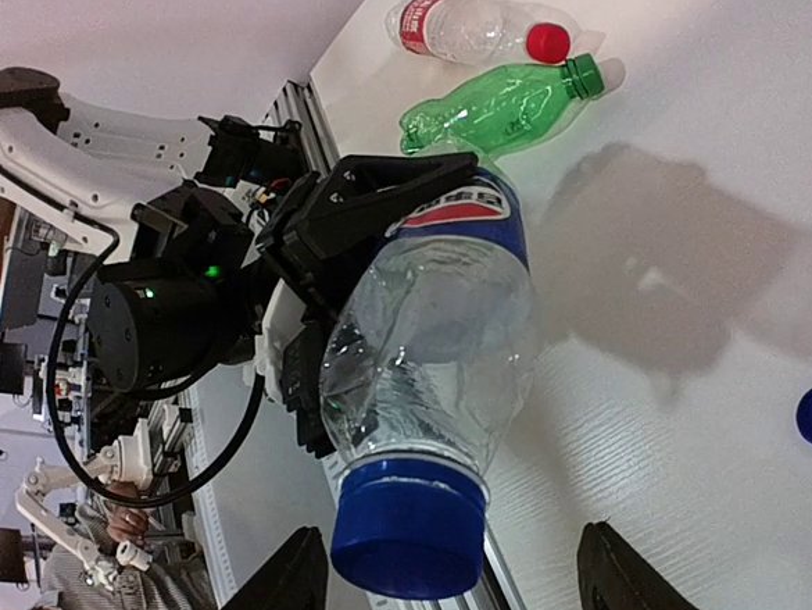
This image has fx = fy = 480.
In a nearest-first ordering of the red cap near (547, 45) and the blue cap near (408, 532) by distance from the camera, would placing the blue cap near (408, 532) second be wrong or correct?
Answer:
wrong
In a 180-degree rotated copy of this photo, is the gripper to the right of the red cap near (547, 45)?
Answer:
yes
Applying a synthetic depth-of-field filter focused right near the lens, which would lose less detail, the red cap near (547, 45) or the blue cap near (408, 532)?
Answer:
the blue cap
If this image had been mistakenly mirrored left-to-right, on which side of the red cap near (547, 45) would the label near (414, 14) appear, right or left?
Answer:
right
